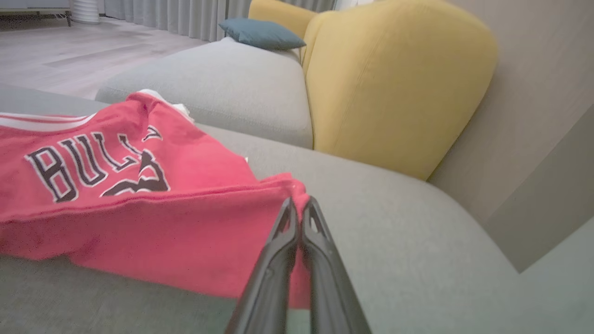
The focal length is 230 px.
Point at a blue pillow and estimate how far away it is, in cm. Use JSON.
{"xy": [261, 34], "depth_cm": 145.1}
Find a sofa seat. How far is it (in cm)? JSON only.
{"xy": [235, 81], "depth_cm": 66.7}
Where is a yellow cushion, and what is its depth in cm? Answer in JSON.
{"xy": [403, 59], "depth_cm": 43.8}
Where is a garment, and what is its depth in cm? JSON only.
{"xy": [120, 157], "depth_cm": 25.0}
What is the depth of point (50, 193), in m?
0.182
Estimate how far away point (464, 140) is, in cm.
53.3
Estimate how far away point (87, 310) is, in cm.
14.5
